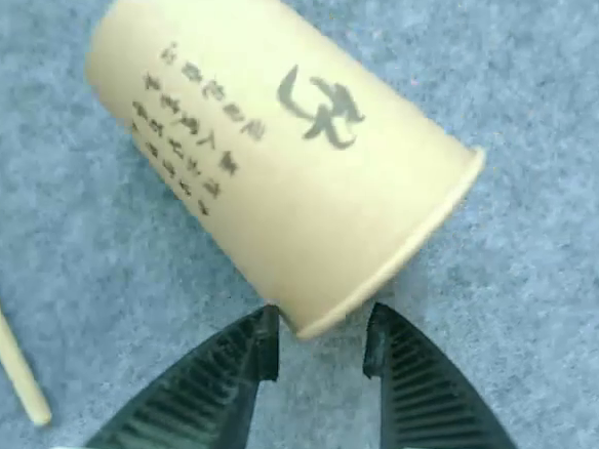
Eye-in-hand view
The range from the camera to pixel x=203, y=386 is 0.095 m.
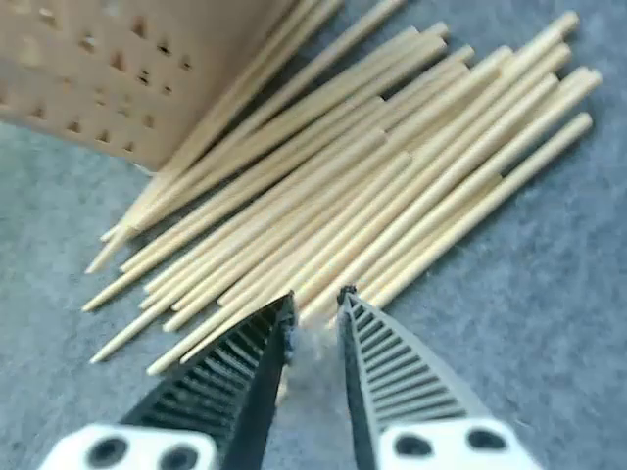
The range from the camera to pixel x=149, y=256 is 0.235 m.
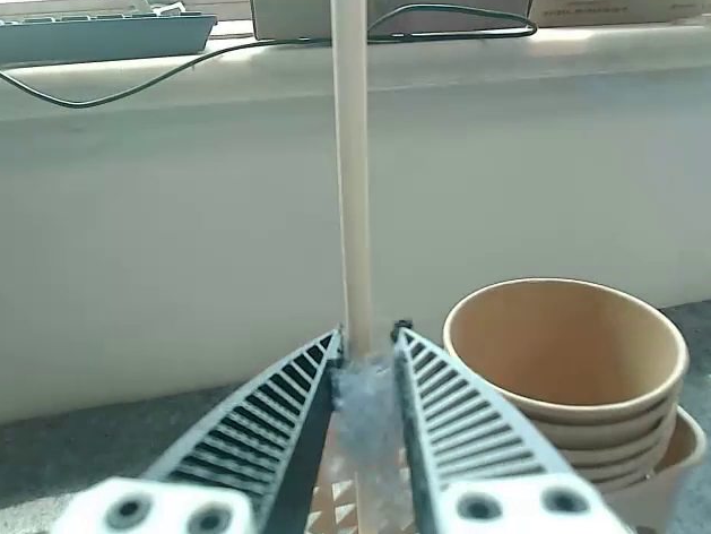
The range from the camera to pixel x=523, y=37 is 0.364 m.
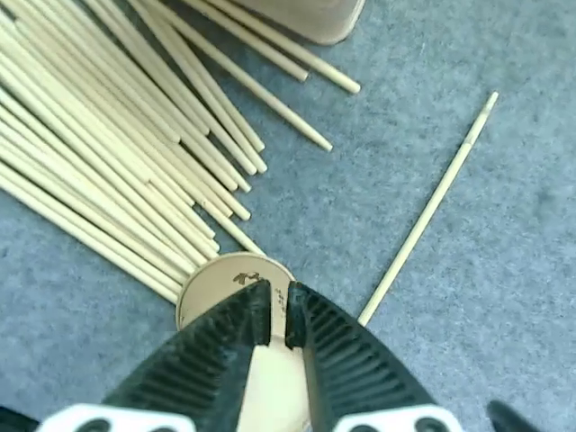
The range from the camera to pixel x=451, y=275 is 0.252 m.
